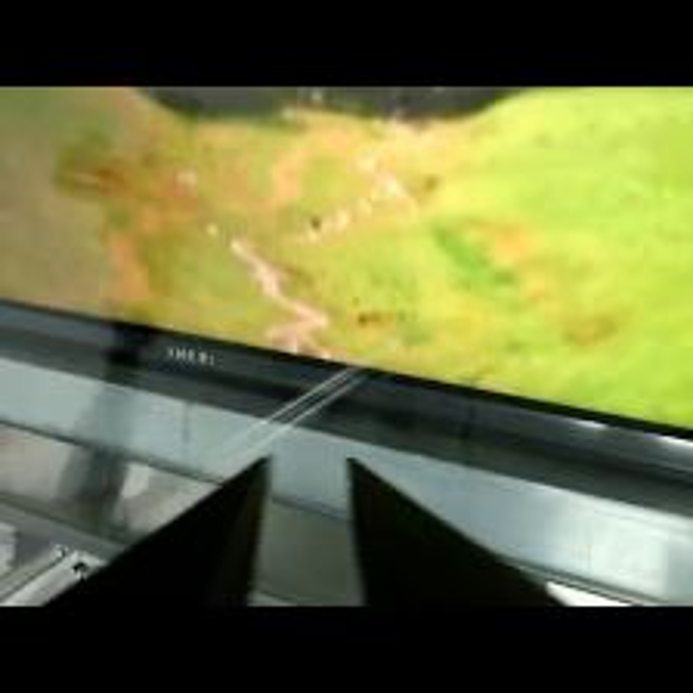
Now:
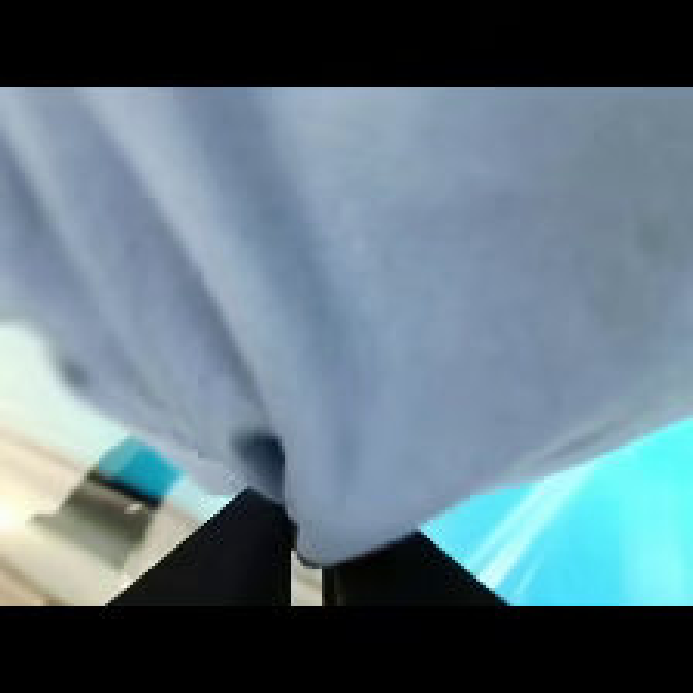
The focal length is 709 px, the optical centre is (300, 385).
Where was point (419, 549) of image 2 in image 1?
on the gripper
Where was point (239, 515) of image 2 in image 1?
on the gripper
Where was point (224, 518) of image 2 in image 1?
on the gripper
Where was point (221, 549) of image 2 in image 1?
on the gripper
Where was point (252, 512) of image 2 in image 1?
on the gripper
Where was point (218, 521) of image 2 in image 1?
on the gripper
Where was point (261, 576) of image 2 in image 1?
on the gripper
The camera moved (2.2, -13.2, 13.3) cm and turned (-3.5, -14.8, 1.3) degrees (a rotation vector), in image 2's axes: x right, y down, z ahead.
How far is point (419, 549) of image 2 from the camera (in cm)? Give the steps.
Same point in image 1: it moves with the camera, so can't triangulate
Estimated depth ≈ 14.0 cm
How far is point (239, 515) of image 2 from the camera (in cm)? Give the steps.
Same point in image 1: it moves with the camera, so can't triangulate
Estimated depth ≈ 15.5 cm
